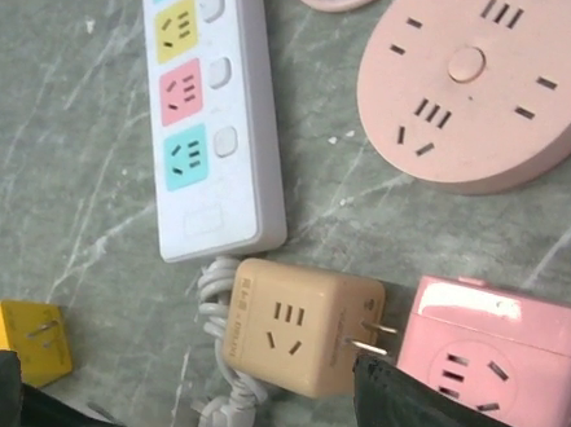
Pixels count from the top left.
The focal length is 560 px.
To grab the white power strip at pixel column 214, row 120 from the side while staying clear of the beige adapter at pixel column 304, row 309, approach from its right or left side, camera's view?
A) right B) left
B)
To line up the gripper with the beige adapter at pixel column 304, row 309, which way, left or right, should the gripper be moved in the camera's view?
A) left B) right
B)
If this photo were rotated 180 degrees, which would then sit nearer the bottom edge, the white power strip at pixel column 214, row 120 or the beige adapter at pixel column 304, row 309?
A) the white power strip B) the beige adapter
A)
